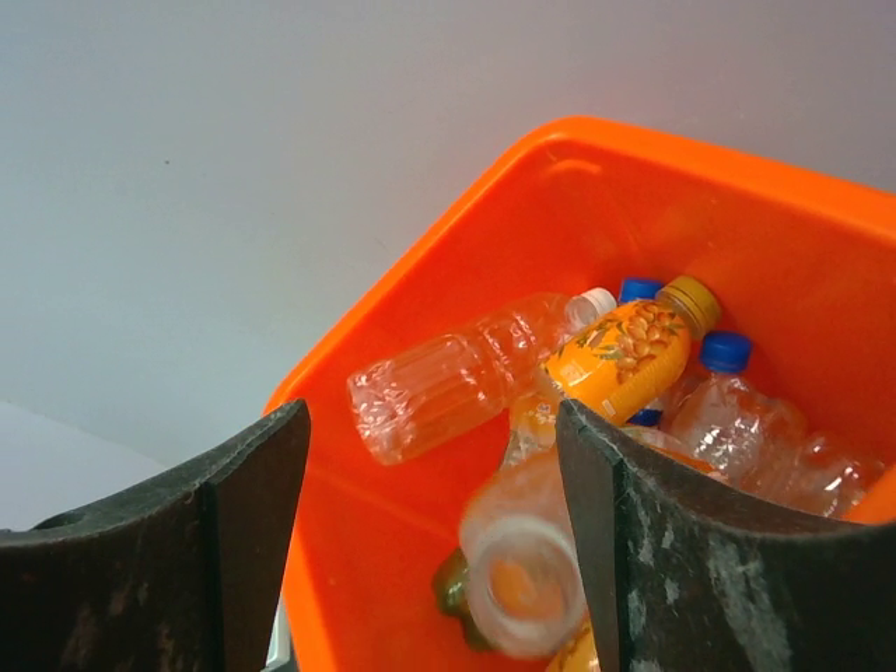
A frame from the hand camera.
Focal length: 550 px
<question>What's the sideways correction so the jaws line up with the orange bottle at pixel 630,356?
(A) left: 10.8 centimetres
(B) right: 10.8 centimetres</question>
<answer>B</answer>
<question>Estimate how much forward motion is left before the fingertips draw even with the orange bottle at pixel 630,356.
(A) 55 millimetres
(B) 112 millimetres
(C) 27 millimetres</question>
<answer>B</answer>
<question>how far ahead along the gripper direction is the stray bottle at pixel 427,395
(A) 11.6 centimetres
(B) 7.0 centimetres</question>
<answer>A</answer>
